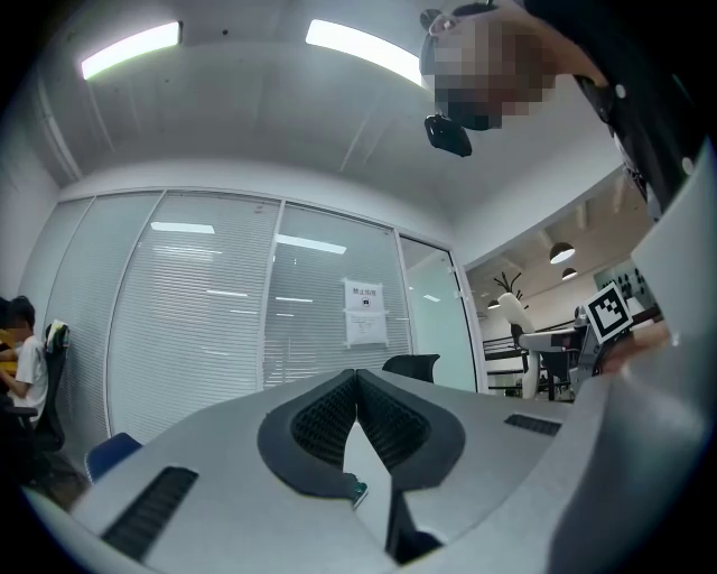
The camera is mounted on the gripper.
Q1. For my depth test, please say which of the surface at (388,316) and the surface at (421,277) is the farther object.
A1. the surface at (421,277)

